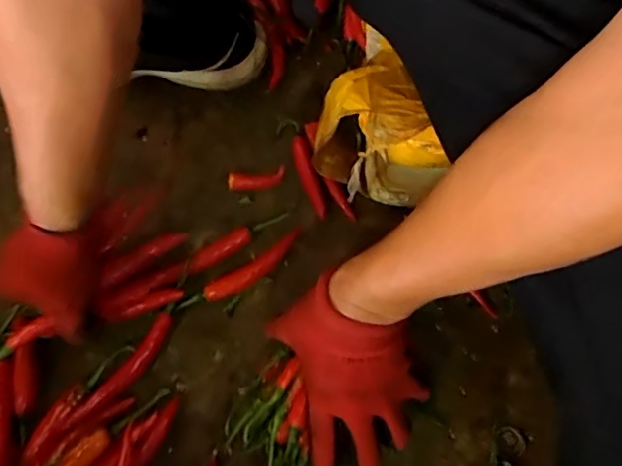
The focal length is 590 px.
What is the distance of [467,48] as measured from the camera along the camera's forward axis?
379 millimetres

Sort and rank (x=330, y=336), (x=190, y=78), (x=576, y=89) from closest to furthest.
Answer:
1. (x=576, y=89)
2. (x=330, y=336)
3. (x=190, y=78)

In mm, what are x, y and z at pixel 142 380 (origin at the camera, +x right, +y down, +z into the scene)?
(-150, 127, 541)

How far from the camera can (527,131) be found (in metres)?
0.300

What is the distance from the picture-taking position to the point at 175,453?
528 millimetres

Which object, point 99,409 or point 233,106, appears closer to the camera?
point 99,409

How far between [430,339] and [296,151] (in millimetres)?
222

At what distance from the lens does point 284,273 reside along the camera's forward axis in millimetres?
566

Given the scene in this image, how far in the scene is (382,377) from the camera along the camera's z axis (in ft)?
1.511

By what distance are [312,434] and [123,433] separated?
167 mm

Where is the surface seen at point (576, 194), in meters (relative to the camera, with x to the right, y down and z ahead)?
(0.128, -0.020, 0.286)

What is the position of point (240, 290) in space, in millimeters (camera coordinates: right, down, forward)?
(-65, 51, 558)

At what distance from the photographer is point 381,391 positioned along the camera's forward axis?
1.513 feet

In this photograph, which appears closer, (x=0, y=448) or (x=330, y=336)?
(x=330, y=336)

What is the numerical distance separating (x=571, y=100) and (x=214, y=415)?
40.0 cm

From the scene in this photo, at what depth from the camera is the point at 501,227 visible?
12.45 inches

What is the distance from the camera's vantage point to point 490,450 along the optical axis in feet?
1.703

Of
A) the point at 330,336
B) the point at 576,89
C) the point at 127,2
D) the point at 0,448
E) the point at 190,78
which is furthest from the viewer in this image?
the point at 190,78

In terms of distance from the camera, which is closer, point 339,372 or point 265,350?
point 339,372

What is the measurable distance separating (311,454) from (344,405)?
47 mm

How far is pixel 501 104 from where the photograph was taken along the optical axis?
0.377m

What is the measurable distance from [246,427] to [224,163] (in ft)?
0.825

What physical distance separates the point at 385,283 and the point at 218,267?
0.214 m
